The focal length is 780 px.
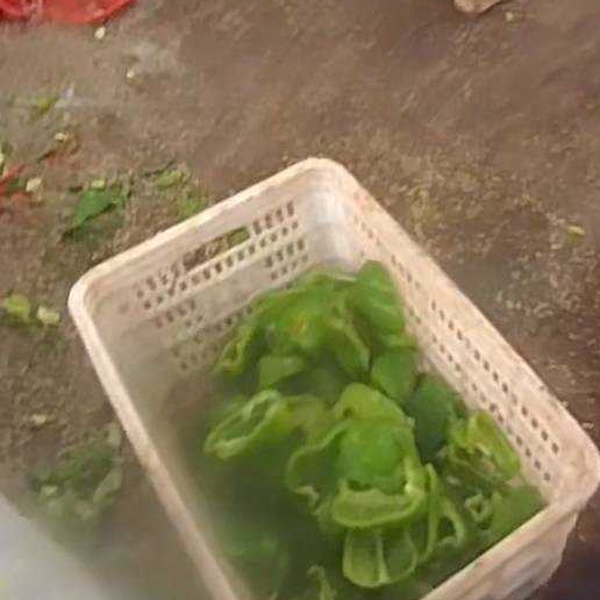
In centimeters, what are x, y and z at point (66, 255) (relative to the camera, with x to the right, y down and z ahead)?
(-36.6, -7.4, 129.4)

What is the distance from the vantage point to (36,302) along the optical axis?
4.093 feet

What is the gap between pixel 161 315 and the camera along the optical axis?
1.010 metres

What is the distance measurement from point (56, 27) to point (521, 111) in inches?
37.36

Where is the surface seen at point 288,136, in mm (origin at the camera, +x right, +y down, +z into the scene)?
(-18, -286, 1356)

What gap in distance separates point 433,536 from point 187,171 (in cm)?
77.0

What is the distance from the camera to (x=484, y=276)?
3.703 ft

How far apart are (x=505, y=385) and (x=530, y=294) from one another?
33.4 cm

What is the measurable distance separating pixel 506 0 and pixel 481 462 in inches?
38.07

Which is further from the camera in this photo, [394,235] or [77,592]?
[394,235]

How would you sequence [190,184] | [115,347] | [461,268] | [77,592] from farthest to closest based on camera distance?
1. [190,184]
2. [461,268]
3. [115,347]
4. [77,592]

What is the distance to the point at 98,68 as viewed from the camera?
1.528 m

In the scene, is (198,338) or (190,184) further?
(190,184)

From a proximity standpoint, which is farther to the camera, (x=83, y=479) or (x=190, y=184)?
(x=190, y=184)

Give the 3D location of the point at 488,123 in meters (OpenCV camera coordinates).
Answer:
(0.327, -0.305, 1.304)

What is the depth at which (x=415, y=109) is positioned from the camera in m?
1.351

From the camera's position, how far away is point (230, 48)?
1518mm

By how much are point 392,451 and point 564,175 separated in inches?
24.15

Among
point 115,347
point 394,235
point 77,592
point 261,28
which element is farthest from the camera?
point 261,28

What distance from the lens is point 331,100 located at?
4.612 feet

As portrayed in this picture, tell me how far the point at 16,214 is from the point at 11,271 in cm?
11.3

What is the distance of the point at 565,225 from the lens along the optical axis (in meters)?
1.166

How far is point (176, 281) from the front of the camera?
98.0 centimetres
